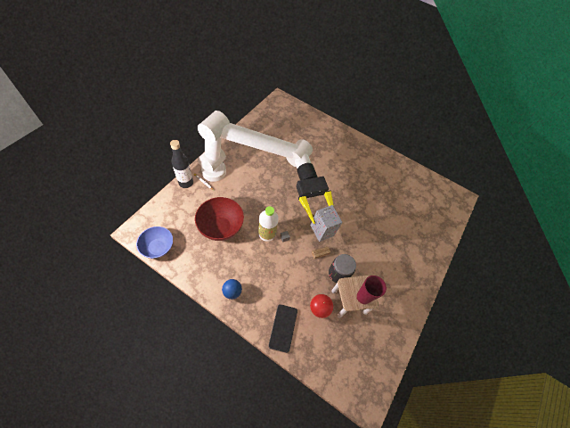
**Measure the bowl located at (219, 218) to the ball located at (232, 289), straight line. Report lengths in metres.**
0.31m

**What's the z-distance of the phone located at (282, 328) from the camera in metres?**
1.05m

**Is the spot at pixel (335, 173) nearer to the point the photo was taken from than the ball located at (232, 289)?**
No

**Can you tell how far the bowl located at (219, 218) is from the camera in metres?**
1.24m

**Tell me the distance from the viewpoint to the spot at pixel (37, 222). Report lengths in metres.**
2.14m

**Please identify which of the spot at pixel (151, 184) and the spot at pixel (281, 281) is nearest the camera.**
The spot at pixel (281, 281)

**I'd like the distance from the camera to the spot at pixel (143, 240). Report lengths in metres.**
1.15m

